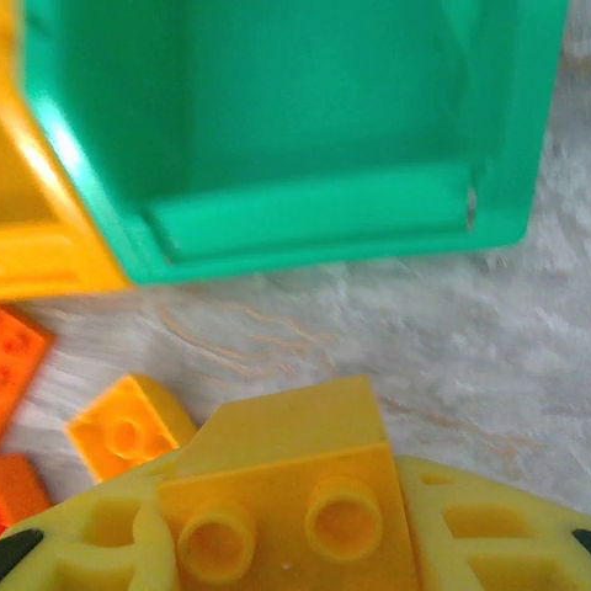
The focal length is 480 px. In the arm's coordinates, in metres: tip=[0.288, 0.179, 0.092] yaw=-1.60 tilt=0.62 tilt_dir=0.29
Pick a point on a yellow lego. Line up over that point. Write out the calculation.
Yellow lego: pixel (288, 517)
Spot straight below the gripper: (307, 478)
Gap right in the image ≈ 0.005 m (measured in the arm's xy plane; from this camera angle, the point appears left of the landing spot)
Gap up in the image ≈ 0.002 m
Image right, in the arm's axes = (cos(yaw), sin(yaw)) = (cos(-1.60), sin(-1.60)) = (-0.029, -1.000)
Image up, in the arm's axes = (-sin(yaw), cos(yaw)) = (1.000, -0.029)
Move = gap right × image right + gap up × image up = 0.005 × (-0.029, -1.000) + 0.002 × (1.000, -0.029) = (0.002, -0.005) m
Goal = tip + move = (0.288, 0.179) + (0.002, -0.005) = (0.290, 0.174) m
Length of the move = √(0.002² + (-0.005)²) = 0.005 m
Lined up already (within 0.02 m)? 0.005 < 0.02, so yes
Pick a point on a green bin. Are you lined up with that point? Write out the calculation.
Green bin: pixel (276, 123)
Spot straight below the gripper: (307, 478)
Gap right in the image ≈ -0.024 m
Gap up in the image ≈ 0.111 m
Image right, in the arm's axes = (cos(yaw), sin(yaw)) = (cos(-1.60), sin(-1.60)) = (-0.029, -1.000)
Image up, in the arm's axes = (-sin(yaw), cos(yaw)) = (1.000, -0.029)
Move = gap right × image right + gap up × image up = -0.024 × (-0.029, -1.000) + 0.111 × (1.000, -0.029) = (0.112, 0.021) m
Goal = tip + move = (0.288, 0.179) + (0.112, 0.021) = (0.400, 0.200) m
Length of the move = √(0.112² + 0.021²) = 0.114 m
Lined up (within 0.02 m)? 0.114 ≥ 0.02, so no
